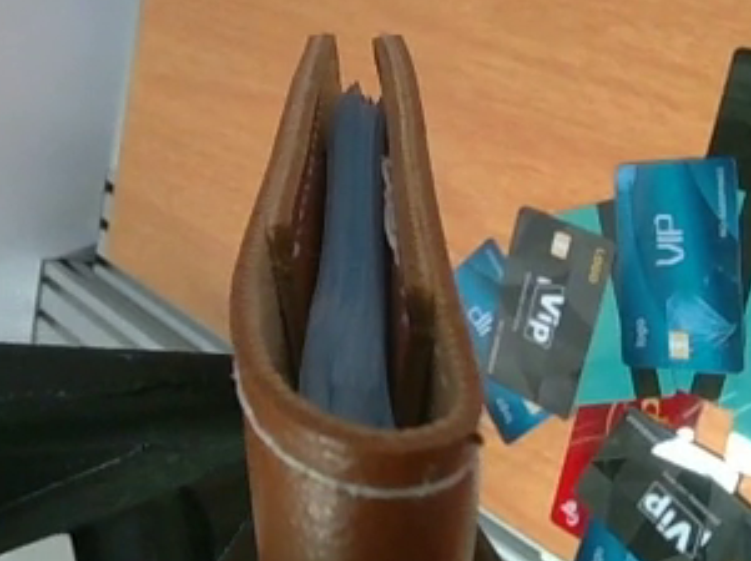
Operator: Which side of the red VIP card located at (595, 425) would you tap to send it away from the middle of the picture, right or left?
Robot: left
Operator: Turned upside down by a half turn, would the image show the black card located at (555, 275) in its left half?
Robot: yes
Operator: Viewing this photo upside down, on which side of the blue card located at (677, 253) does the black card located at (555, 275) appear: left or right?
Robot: right
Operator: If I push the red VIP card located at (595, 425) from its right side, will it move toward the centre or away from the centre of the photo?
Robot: toward the centre
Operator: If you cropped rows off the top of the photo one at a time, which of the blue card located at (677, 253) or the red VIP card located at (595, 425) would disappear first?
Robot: the blue card
